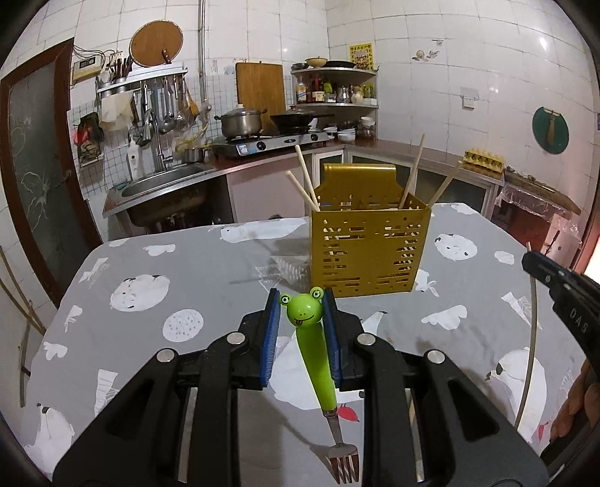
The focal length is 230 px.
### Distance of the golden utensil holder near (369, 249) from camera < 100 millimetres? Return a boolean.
False

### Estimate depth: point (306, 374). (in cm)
21.4 centimetres

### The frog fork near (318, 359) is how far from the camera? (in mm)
113 millimetres

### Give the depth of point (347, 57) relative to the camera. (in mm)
1686 millimetres

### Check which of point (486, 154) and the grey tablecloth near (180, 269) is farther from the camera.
Point (486, 154)

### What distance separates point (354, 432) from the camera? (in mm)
153 millimetres

